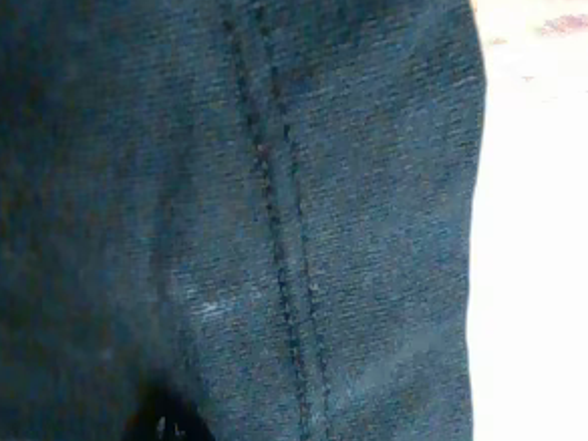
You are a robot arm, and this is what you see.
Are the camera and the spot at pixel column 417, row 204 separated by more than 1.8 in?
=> yes
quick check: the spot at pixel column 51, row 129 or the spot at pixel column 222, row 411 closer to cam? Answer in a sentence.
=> The nearer one is the spot at pixel column 51, row 129.
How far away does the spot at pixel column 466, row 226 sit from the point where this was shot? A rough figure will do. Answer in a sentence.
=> The spot at pixel column 466, row 226 sits about 4 in away.
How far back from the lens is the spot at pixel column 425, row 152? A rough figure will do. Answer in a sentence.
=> The depth is 3 in.
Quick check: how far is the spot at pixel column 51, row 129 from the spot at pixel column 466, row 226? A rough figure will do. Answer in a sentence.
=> I'd say 2 in.
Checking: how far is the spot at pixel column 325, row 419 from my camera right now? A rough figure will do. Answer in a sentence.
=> I'd estimate 4 in.
